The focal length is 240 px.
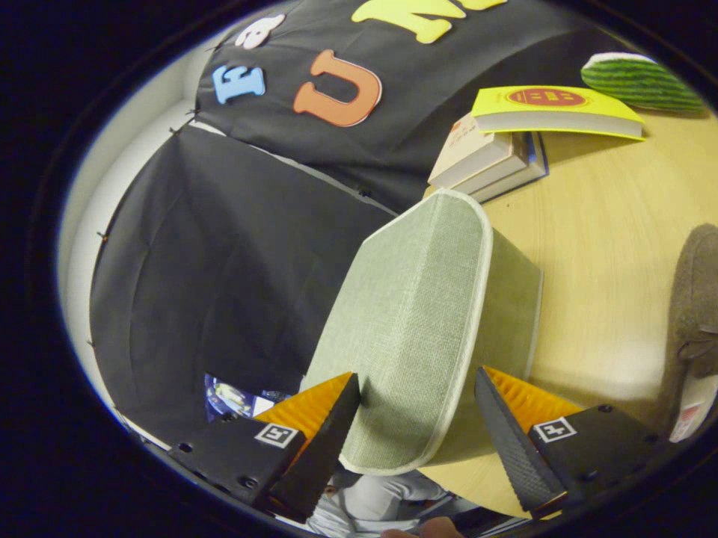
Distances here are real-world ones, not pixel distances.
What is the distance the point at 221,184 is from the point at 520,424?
1269mm

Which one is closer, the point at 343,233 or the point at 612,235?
the point at 612,235

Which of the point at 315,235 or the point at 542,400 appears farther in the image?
the point at 315,235

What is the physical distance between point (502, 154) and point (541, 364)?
0.329 metres

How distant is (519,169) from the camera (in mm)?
301

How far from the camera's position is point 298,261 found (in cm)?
100.8

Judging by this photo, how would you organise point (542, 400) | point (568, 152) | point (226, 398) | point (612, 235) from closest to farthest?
point (542, 400) < point (612, 235) < point (568, 152) < point (226, 398)

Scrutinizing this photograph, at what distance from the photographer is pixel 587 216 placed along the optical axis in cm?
19.4

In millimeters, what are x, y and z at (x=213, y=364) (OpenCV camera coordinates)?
(-740, 498, 951)

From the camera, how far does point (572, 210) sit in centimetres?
21.9

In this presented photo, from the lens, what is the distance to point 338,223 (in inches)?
39.90

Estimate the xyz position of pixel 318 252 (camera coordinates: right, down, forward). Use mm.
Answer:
(-168, -80, 1013)

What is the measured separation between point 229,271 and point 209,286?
13.3 cm

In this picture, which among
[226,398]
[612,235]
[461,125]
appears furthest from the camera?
[226,398]

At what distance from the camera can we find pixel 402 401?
11.3 cm

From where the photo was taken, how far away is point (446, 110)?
0.517 metres

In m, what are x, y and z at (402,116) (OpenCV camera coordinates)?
(0.098, -0.539, 0.606)

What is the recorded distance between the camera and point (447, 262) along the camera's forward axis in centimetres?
14.4

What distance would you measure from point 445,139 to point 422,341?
2.411 feet

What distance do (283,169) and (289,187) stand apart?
0.111m

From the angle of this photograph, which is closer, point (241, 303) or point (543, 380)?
point (543, 380)

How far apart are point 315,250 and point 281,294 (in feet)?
0.840

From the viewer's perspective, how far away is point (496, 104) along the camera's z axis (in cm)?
24.3
